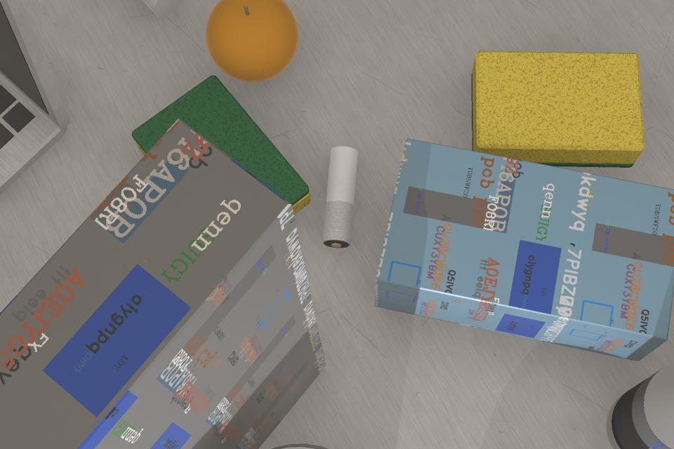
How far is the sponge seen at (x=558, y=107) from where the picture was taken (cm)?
67.0
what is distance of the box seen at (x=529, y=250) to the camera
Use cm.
60.5
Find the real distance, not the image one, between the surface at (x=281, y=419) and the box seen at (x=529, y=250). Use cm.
18.5
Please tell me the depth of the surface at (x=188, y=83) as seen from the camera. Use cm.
71.9
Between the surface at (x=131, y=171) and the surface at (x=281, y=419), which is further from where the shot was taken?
surface at (x=281, y=419)
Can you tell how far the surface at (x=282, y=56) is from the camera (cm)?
68.1
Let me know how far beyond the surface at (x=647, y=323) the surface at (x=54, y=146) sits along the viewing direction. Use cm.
11.8
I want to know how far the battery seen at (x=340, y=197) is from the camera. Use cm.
67.1
